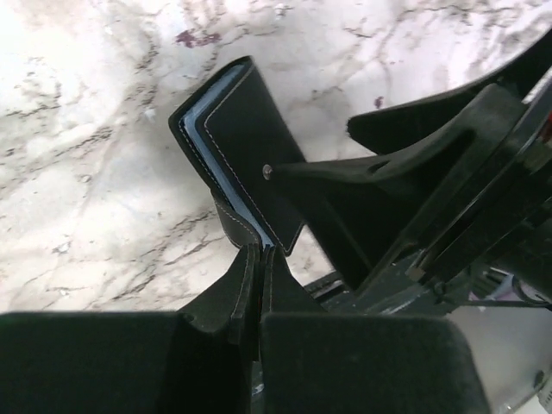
(1) How far off is the card holder at [251, 138] from whoever took this picture?
Solution: 18.7 cm
(2) How far off is point [110, 224] from whoever took this picture?
Solution: 20.7 cm
(3) How far off is point [433, 70] from whoever took this picture?
Solution: 27.9 cm
(4) How far off is point [241, 24] from whoever took this picture?
Solution: 19.9 cm
